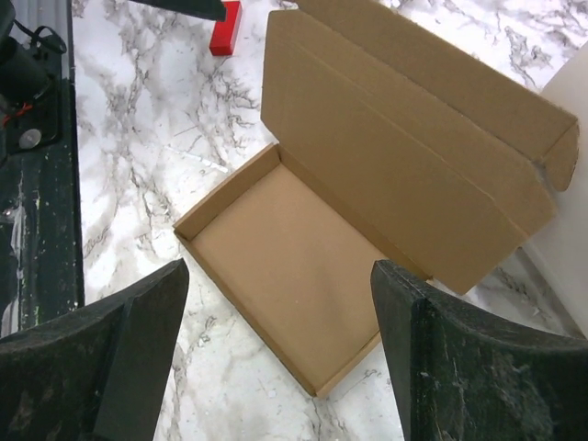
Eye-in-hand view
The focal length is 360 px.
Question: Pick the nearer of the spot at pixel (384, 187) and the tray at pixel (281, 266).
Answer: the spot at pixel (384, 187)

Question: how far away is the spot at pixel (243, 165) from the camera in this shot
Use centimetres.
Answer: 36.0 centimeters

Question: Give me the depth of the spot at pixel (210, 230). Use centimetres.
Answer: 37.2 centimeters

